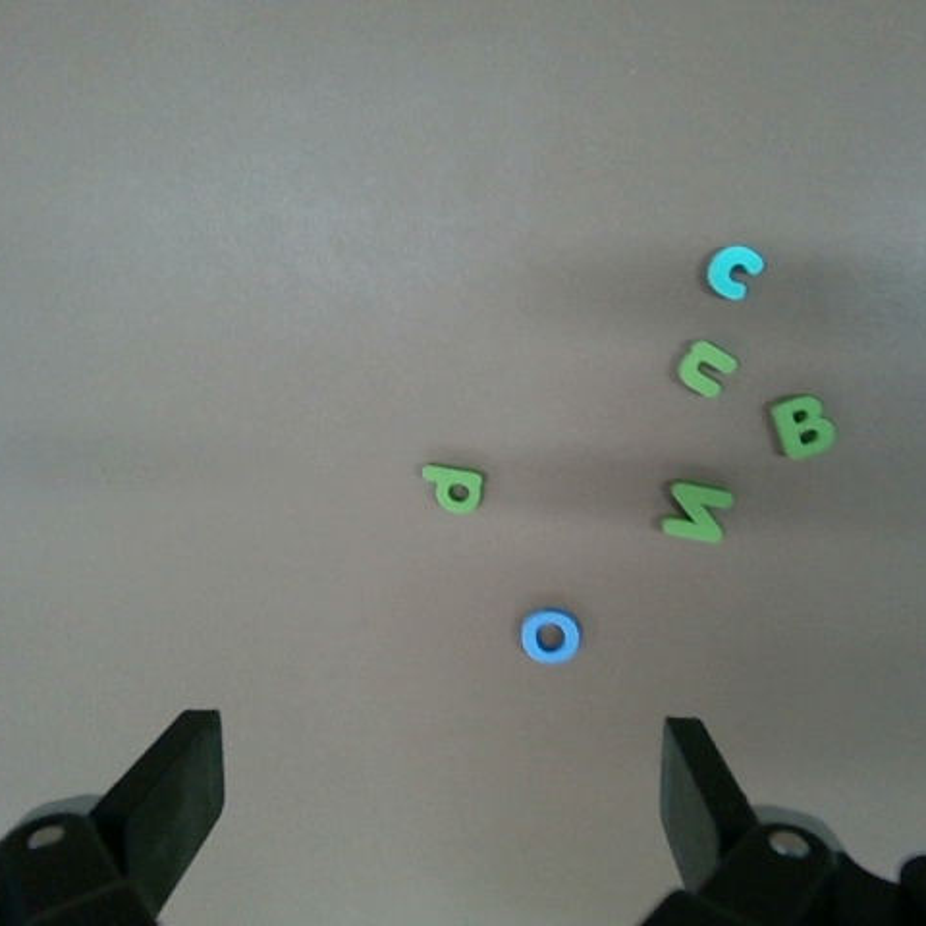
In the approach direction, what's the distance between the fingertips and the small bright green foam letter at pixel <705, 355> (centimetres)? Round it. 22 centimetres
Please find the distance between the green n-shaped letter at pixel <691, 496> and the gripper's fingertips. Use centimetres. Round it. 27 centimetres
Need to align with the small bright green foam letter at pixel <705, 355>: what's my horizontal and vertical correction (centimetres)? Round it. right 12 centimetres, up 10 centimetres
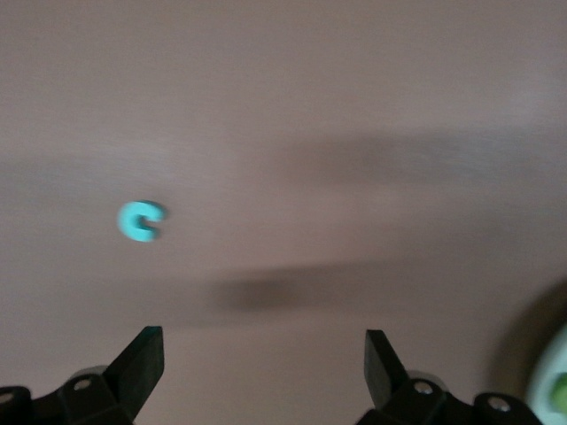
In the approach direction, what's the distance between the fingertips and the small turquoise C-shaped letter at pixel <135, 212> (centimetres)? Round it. 6 centimetres
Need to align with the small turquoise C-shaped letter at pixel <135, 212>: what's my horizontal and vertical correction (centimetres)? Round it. left 9 centimetres, up 6 centimetres
